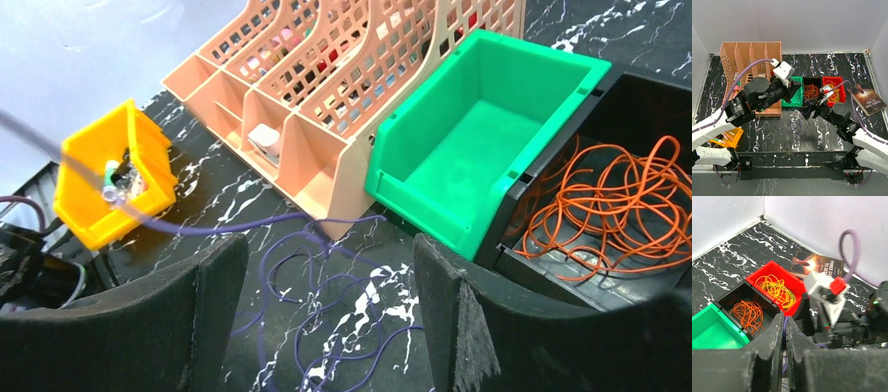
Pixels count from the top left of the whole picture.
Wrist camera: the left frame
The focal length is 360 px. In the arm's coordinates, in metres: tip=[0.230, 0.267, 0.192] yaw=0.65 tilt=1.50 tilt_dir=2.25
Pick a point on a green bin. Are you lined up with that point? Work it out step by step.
Green bin: pixel (482, 139)
Spot straight below the gripper: (411, 341)
Offset right in the picture ≈ 0.098 m
Offset up in the picture ≈ 0.185 m
Picture right, in the arm's axes = (cos(yaw), sin(yaw)) = (cos(0.65), sin(0.65)) = (0.796, 0.605)
Picture up, in the arm's axes = (-sin(yaw), cos(yaw)) = (-0.605, 0.796)
Move = offset right · picture right + offset up · picture up = 0.098 · (0.796, 0.605) + 0.185 · (-0.605, 0.796) = (-0.034, 0.207) m
Goal = tip + move = (0.230, 0.267) + (-0.034, 0.207) = (0.196, 0.474) m
Length of the move = √((-0.034)² + 0.207²) = 0.210 m
Lined up (within 0.02 m)? 0.210 ≥ 0.02, so no
